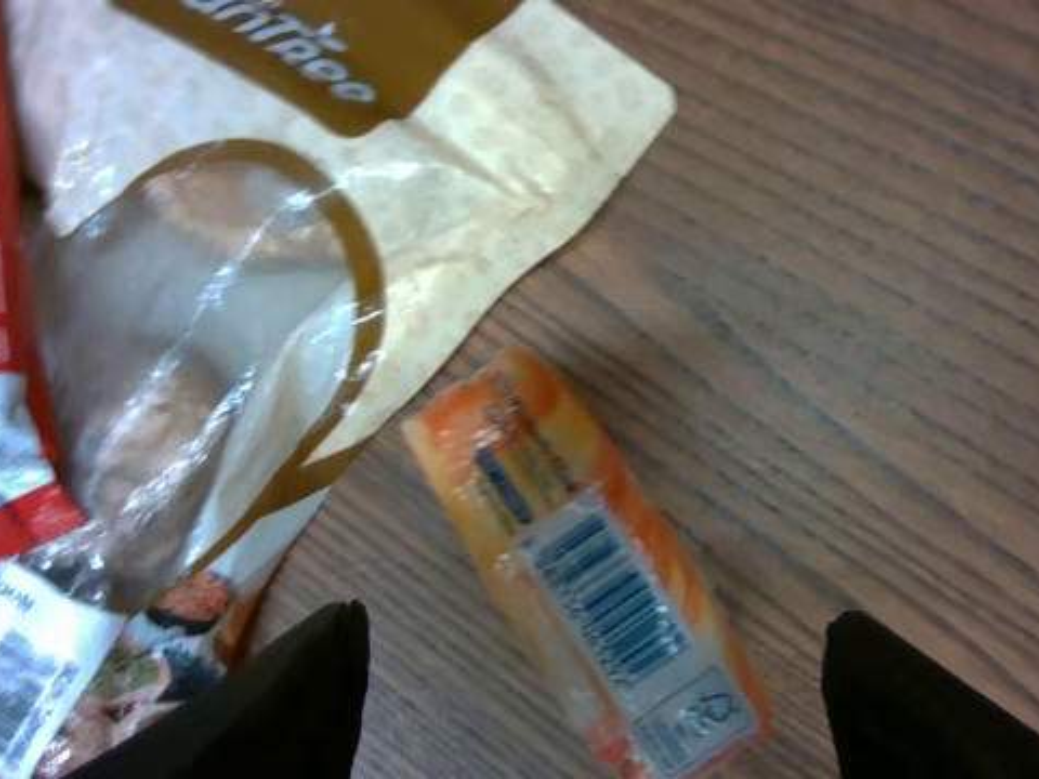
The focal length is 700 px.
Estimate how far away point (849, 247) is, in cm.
16.5
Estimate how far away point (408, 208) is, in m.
0.145
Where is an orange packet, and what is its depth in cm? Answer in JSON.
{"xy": [596, 585], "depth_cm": 11.0}
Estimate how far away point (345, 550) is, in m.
0.164
